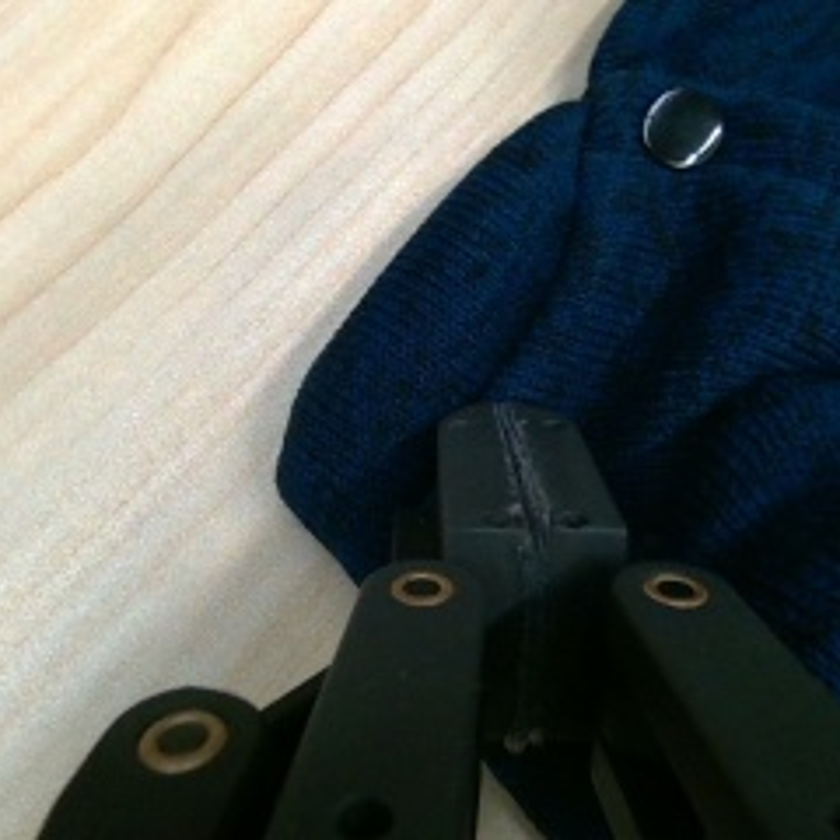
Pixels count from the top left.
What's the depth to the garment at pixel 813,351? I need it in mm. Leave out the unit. 103
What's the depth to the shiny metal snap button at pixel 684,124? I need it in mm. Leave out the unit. 116
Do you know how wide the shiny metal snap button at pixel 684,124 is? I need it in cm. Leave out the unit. 1.2
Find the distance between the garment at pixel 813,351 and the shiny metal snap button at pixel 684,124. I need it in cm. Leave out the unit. 4.0
